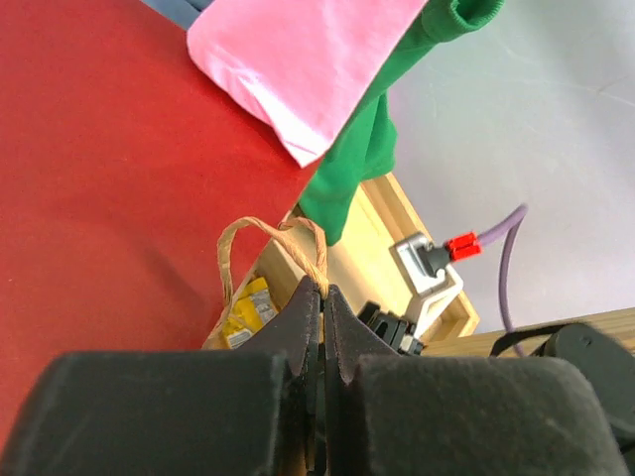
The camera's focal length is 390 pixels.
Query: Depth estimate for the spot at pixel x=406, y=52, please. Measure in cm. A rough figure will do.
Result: That's 26 centimeters.
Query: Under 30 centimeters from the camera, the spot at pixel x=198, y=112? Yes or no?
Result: Yes.
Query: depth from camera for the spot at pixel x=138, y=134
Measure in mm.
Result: Estimated at 205 millimeters.
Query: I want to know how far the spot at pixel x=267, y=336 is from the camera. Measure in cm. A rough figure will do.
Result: It's 9 centimeters away.
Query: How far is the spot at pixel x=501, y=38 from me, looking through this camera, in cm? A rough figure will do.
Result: 41 centimeters or so.
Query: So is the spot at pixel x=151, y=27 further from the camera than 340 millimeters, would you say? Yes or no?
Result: No.
